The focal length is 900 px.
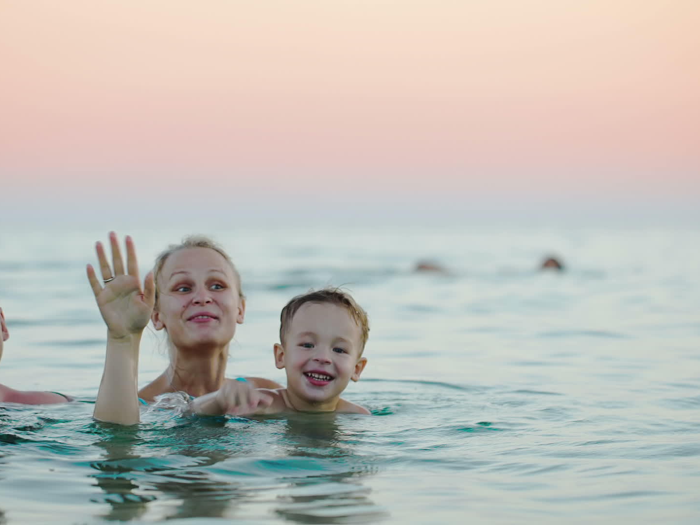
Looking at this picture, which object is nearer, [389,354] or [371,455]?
[371,455]

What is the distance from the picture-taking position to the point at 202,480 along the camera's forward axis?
4.25 metres

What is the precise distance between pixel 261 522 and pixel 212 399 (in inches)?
76.4

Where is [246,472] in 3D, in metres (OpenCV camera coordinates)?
(-0.51, 1.04, 4.44)

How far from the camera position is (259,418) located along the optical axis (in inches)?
230

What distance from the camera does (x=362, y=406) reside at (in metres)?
6.83

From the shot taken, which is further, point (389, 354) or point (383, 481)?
point (389, 354)

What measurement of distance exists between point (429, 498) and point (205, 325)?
248cm

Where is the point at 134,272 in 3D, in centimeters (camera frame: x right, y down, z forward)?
(-106, 5, 439)

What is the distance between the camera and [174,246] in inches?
267

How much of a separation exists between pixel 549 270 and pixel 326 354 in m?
21.6

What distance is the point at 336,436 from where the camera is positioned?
17.9ft

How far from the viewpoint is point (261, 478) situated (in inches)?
171

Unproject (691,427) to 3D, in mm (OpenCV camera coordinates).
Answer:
(2295, 1106, 6159)

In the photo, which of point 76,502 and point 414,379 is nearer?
point 76,502

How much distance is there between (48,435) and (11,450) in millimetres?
443

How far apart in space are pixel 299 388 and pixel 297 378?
0.20 ft

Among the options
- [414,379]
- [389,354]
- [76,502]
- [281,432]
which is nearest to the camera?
[76,502]

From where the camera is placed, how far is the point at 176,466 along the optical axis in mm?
4473

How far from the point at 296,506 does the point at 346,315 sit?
6.83 feet

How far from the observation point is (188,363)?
251 inches

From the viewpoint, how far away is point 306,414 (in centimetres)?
591

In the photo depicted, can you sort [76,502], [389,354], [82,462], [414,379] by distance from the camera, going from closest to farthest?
[76,502], [82,462], [414,379], [389,354]
